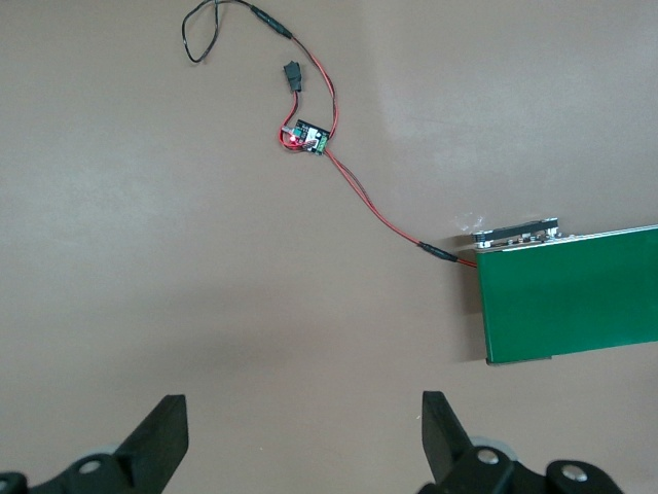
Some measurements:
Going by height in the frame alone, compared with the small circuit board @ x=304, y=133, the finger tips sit lower.
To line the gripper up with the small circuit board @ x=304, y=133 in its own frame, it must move 191 mm up.
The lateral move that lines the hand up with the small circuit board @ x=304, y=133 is 28 mm left.
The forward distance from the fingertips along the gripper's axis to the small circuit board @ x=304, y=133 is 404 mm.
